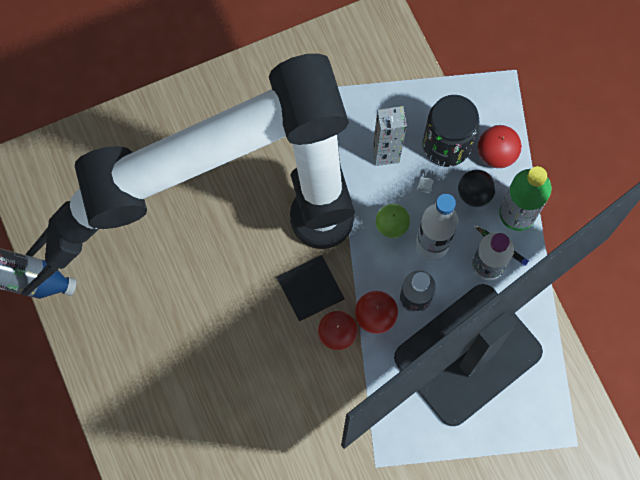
I need to know: is the spot at [567, 302] over 23 feet from the camera?
Answer: no
What depth would a depth sensor at the camera report for the spot at [406, 219]?
Answer: Close to 7 feet.
Range to the ball located at [476, 188]?
Answer: It's 7 feet away.
